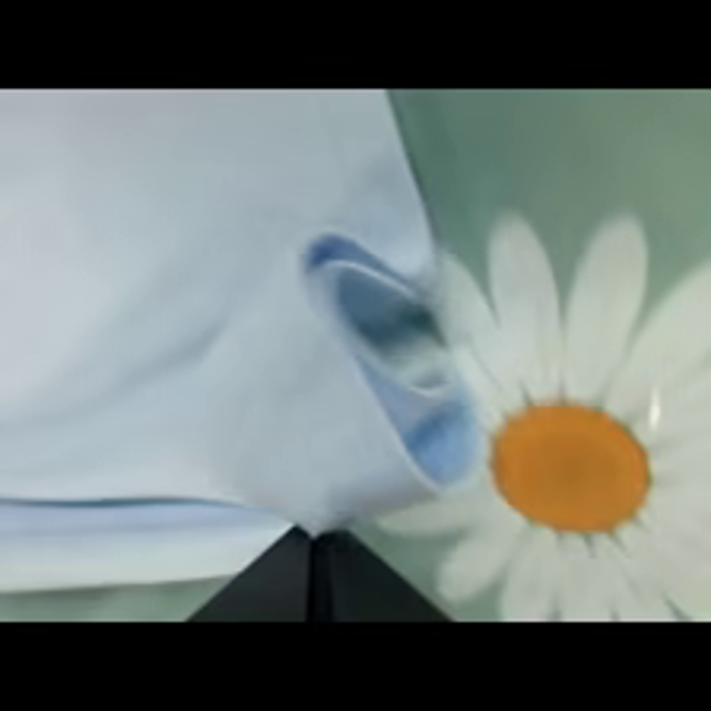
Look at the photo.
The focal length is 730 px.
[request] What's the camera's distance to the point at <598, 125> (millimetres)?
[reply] 139
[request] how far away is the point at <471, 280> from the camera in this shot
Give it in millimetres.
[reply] 168
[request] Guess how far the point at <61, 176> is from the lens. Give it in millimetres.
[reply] 202
